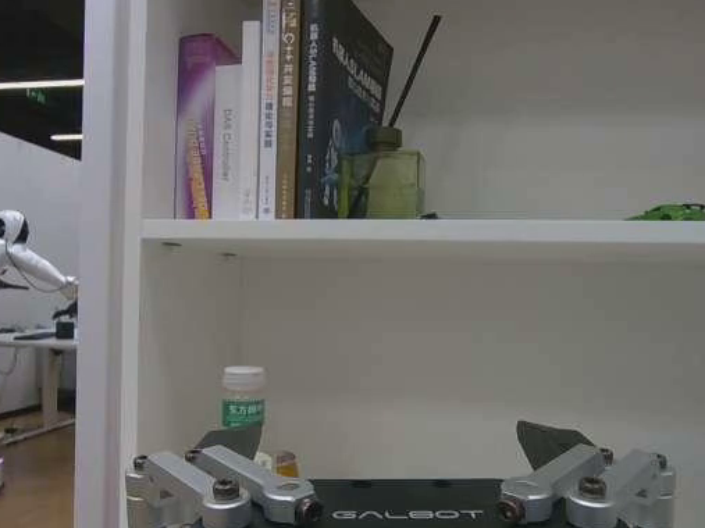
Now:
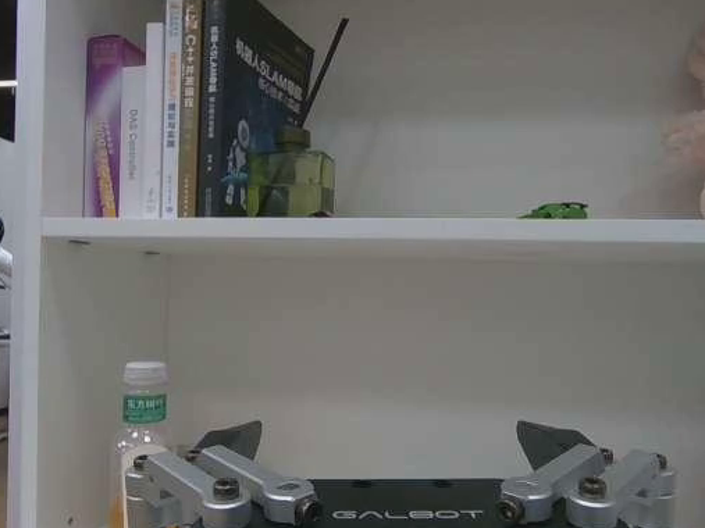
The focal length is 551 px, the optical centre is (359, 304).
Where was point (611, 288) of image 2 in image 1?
[702, 291]
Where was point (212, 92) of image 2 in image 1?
[311, 91]
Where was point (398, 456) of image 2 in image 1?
[479, 462]
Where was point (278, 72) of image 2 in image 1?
[364, 71]
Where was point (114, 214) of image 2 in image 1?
[207, 216]
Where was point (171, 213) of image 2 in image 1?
[268, 214]
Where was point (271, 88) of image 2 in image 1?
[358, 87]
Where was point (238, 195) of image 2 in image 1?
[332, 196]
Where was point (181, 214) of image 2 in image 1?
[279, 216]
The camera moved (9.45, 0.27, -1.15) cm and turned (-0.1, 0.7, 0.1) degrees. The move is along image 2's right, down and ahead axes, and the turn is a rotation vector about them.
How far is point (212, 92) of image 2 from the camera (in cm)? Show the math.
Match in image 1: (311, 91)
Lens distortion: small
Without the rotation = (311, 91) rotated by (0.1, -0.7, -0.1) degrees = (304, 90)
Disparity in x = 304 - 212 = 92 px
Pixels from centre = 304 - 359 = -55 px
Depth = (focal length * move right - pixels from centre * move ahead) / disparity = (551 * 9.45 - (-55) * (-1.15)) / 92 = (5206.95 - 63.25) / 92 = 5143.7 / 92 = 55.9 cm
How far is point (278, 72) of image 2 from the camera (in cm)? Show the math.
Match in image 1: (364, 71)
Lens distortion: small
Without the rotation = (364, 71) rotated by (0.1, -0.7, -0.1) degrees = (357, 70)
Disparity in x = 357 - 278 = 79 px
Pixels from centre = 357 - 359 = -2 px
Depth = (focal length * move right - pixels from centre * move ahead) / disparity = (551 * 9.45 - (-2) * (-1.15)) / 79 = (5206.95 - 2.3) / 79 = 5204.65 / 79 = 65.9 cm
